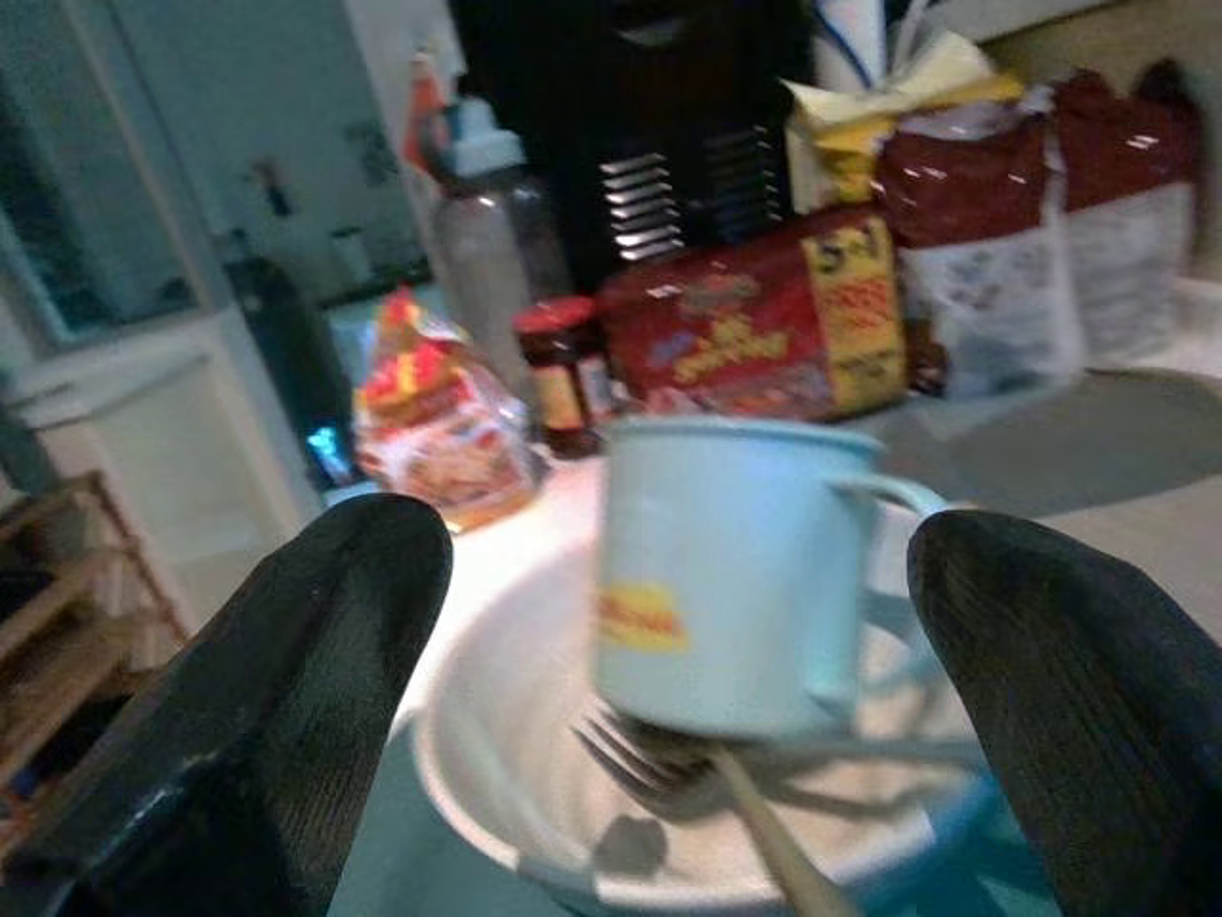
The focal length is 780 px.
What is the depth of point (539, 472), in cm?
55.5
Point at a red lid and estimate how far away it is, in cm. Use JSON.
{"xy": [556, 316], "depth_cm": 53.5}
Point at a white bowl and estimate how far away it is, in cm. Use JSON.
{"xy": [497, 763], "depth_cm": 22.2}
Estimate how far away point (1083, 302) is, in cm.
45.6
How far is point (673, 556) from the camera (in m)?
0.199
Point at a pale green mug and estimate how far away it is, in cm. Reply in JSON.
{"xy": [737, 562], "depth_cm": 19.8}
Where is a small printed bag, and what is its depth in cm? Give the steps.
Position in the image: (430, 419)
Edges: (369, 371), (533, 496)
Apparent size = sqrt((533 - 369)^2 + (496 - 371)^2) = 206 px
Actual size ≈ 12.8 cm
Depth = focal length * actual size / apparent size = 780 * 12.8 / 206 = 48.5 cm
